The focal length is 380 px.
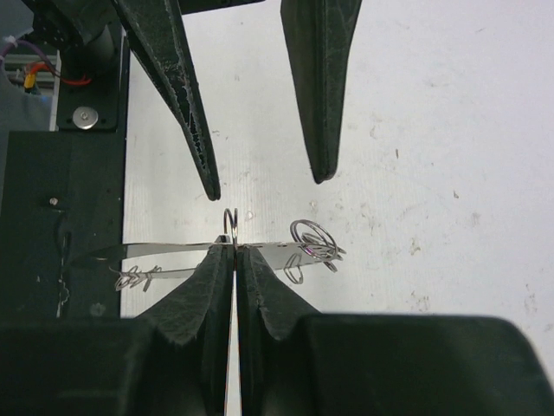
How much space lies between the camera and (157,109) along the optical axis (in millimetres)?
458

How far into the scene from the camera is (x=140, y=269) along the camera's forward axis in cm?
41.3

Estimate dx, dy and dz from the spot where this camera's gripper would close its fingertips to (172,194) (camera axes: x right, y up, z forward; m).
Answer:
(-0.106, 0.034, 0.287)

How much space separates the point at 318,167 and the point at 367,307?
0.358 meters

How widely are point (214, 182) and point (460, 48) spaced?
23.04 inches

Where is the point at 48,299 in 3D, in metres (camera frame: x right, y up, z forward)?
(-0.244, -0.097, 0.376)

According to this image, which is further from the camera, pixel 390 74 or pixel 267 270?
pixel 390 74

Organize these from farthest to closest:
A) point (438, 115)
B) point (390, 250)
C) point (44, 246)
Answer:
point (438, 115)
point (390, 250)
point (44, 246)

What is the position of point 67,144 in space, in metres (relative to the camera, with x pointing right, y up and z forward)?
(-0.247, 0.075, 0.419)

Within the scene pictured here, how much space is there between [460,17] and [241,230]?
473 millimetres

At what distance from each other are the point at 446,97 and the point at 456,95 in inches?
0.69

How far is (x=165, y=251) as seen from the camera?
1.367 feet

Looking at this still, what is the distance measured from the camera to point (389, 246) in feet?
1.560

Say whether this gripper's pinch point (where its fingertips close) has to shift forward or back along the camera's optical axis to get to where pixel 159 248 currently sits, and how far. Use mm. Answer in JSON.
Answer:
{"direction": "forward", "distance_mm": 268}

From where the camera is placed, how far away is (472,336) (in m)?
0.035

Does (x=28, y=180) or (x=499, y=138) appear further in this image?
(x=499, y=138)

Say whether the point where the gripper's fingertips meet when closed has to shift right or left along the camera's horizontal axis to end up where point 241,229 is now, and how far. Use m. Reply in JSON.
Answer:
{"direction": "left", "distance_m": 0.026}

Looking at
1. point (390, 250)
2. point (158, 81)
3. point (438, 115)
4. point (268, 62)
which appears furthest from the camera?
point (438, 115)

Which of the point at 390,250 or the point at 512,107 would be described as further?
the point at 512,107

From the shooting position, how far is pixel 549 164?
1.828ft

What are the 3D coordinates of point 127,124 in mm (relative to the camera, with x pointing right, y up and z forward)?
(-184, 103, 447)

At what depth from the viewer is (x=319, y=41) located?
0.109 metres

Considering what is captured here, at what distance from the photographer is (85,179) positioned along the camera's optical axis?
0.414 meters

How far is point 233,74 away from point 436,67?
0.296 meters

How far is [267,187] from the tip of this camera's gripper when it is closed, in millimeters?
316

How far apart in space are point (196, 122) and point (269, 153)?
0.364 metres

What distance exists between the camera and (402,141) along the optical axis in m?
0.517
